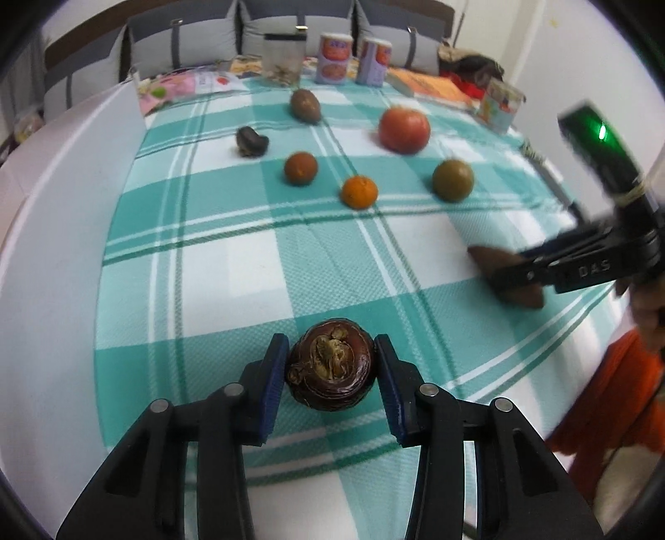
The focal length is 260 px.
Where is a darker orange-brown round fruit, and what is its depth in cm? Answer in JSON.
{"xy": [300, 167], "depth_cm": 21.5}
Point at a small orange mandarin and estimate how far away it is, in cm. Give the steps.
Position in the image: (360, 192)
Opposite edges: (342, 184), (376, 201)
Apparent span = √((376 - 342)² + (201 - 184)²) = 38 px
Real span ≈ 3.3 cm
Depth = focal length × real span / apparent span = 260 × 3.3 / 38 = 22.6 cm
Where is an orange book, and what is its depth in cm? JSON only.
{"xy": [432, 85], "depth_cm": 48.3}
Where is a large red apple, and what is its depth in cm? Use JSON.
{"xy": [404, 129], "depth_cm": 25.9}
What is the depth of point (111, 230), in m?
0.181
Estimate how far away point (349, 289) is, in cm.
18.0
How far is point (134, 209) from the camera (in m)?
0.198
